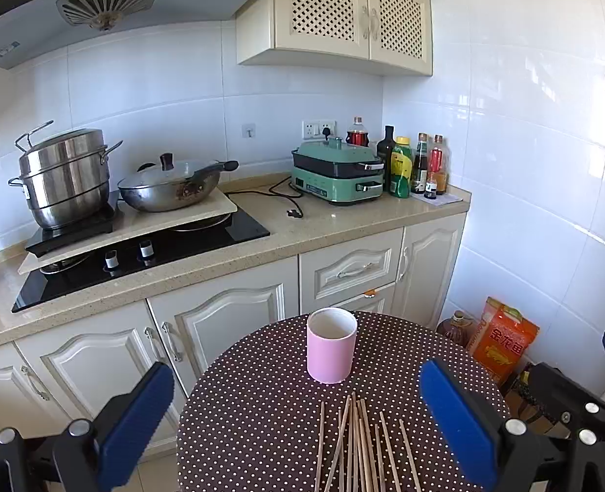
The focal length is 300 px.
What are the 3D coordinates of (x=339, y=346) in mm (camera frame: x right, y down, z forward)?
(57, 153, 439)

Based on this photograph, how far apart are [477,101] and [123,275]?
134.7 centimetres

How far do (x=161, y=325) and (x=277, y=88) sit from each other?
100.9 centimetres

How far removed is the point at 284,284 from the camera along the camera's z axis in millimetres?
813

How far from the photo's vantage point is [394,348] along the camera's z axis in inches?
21.62

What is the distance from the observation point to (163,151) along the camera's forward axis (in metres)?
1.025

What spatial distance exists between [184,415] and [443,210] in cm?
106.1

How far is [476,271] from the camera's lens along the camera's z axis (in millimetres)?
1159

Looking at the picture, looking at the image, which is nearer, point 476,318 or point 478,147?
point 478,147

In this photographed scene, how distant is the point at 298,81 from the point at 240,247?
0.844 m

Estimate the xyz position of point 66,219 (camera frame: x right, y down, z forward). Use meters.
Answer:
(-0.635, -0.091, 0.626)

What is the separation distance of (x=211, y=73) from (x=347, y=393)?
114.7cm

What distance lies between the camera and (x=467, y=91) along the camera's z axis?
0.979m

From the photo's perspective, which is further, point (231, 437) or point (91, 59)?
point (91, 59)

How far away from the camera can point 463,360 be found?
504 millimetres

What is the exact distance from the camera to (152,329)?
662 millimetres

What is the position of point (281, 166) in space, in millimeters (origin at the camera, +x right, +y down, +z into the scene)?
(-90, -354, 1304)

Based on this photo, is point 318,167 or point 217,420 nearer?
point 217,420

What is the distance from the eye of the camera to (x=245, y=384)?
0.475 metres

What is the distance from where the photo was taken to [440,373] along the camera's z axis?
3.68 inches

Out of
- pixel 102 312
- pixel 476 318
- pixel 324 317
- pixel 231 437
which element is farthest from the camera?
pixel 476 318

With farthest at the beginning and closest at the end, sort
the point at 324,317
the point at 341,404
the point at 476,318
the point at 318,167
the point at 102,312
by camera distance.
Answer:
the point at 476,318 > the point at 318,167 > the point at 102,312 > the point at 324,317 > the point at 341,404

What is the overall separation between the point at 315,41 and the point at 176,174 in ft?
2.009
